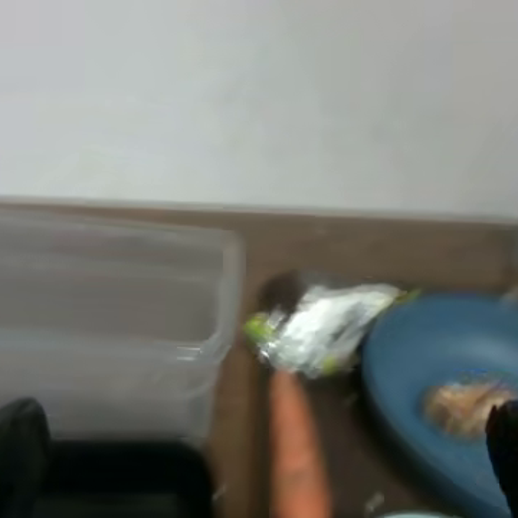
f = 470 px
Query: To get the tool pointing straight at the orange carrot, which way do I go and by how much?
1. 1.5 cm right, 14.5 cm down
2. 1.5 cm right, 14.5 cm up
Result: 1.
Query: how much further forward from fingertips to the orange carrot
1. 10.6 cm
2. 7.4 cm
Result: 1.
